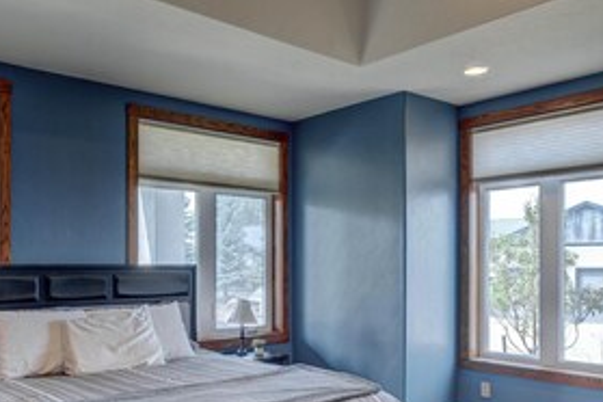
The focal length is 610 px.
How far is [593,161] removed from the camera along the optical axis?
4425 mm

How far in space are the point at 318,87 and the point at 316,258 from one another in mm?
1486

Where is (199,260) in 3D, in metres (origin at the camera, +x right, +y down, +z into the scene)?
(-0.85, 0.51, 4.97)

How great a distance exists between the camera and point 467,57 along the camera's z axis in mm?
4014

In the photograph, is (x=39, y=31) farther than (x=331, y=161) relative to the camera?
No

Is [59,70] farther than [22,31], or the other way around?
[59,70]

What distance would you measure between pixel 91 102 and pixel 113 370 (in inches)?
78.2

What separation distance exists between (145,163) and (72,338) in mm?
1688

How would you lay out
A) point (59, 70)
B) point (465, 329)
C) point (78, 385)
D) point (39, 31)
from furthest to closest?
point (465, 329), point (59, 70), point (39, 31), point (78, 385)

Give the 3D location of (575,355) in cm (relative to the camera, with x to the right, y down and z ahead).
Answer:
(195, 113, 442)

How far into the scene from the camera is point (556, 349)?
14.8 feet

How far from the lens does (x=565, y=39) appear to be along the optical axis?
12.4 ft

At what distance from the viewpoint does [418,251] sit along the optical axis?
4.69 metres

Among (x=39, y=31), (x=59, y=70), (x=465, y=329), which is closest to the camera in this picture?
(x=39, y=31)

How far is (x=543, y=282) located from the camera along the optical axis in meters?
4.62

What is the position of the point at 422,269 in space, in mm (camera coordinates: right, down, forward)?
(909, 542, 4713)

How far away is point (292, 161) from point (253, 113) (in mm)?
576

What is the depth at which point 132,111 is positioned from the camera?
454 cm

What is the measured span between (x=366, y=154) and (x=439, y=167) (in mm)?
584

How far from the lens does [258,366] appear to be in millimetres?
3465

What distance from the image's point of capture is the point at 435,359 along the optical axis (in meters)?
4.74

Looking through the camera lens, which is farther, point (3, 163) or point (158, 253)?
point (158, 253)

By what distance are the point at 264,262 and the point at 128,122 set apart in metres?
1.74
